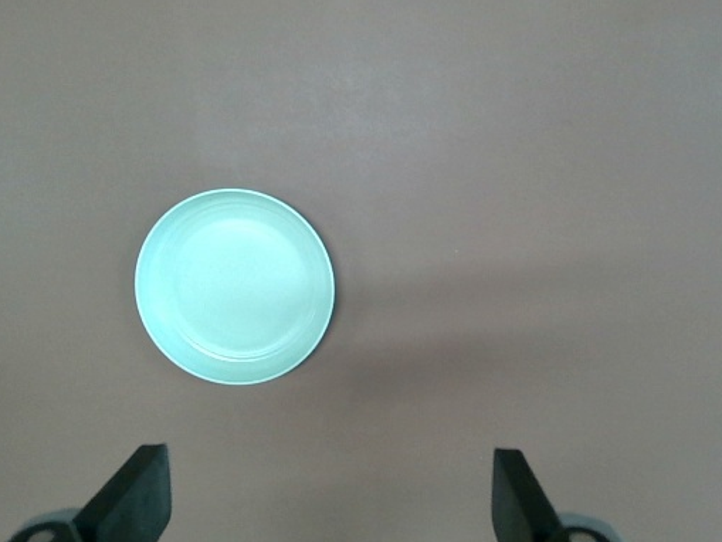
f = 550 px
Prompt: What distance separates the spot at 117,148 from the camera?
Response: 553 mm

Prompt: Tell me if the spot at 180,46 is nearer to the camera than 220 mm. True or false?
Response: false

Prompt: Depth to the spot at 680,16, please.
Response: 512 mm

Prompt: Less than 1000 mm from the camera: is that where the spot at 226,281 is? True or false?
Response: true

